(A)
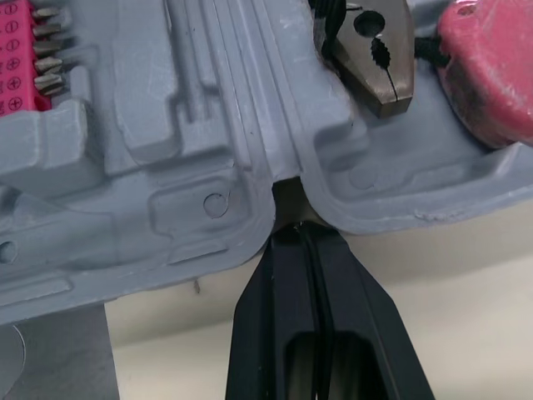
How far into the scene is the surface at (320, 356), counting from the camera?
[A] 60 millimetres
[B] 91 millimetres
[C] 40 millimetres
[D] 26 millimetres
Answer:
[A] 60 millimetres
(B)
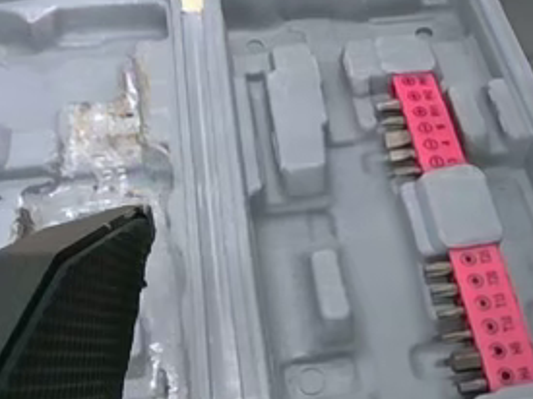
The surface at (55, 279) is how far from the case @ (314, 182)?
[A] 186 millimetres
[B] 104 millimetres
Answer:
[A] 186 millimetres
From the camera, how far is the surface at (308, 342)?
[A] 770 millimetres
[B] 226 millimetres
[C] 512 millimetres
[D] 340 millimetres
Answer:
[B] 226 millimetres
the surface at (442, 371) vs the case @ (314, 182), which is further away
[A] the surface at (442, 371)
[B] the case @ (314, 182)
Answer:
[B] the case @ (314, 182)
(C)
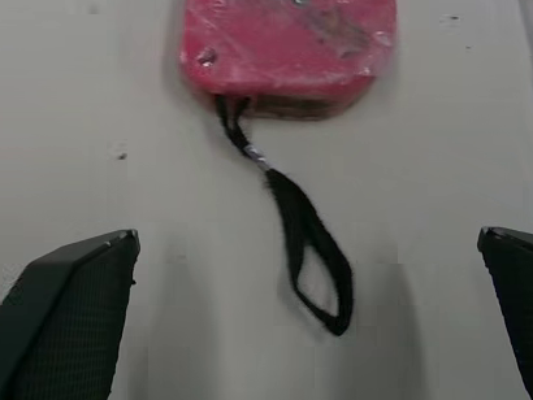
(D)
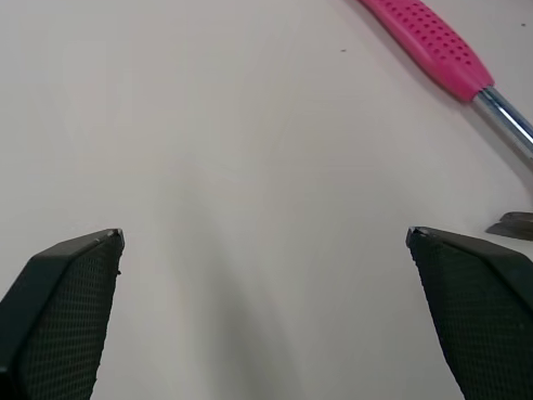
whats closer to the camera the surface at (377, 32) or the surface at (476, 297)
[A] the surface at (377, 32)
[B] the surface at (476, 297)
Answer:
[B] the surface at (476, 297)
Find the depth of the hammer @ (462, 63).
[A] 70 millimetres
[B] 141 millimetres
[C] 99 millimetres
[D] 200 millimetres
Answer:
[D] 200 millimetres
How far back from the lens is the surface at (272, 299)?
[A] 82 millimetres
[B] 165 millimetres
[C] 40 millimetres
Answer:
[B] 165 millimetres
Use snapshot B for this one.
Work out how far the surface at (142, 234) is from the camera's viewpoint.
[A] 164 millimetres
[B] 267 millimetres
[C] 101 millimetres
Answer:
[C] 101 millimetres
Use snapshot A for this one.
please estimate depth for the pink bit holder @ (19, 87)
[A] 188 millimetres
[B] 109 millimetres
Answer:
[B] 109 millimetres
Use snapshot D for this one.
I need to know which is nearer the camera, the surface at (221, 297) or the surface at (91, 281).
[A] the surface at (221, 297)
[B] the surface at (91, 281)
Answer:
[B] the surface at (91, 281)
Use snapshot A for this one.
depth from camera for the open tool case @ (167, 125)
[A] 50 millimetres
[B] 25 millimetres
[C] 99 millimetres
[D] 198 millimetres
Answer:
[C] 99 millimetres
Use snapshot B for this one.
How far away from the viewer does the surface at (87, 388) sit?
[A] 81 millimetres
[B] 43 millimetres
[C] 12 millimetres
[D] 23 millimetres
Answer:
[A] 81 millimetres
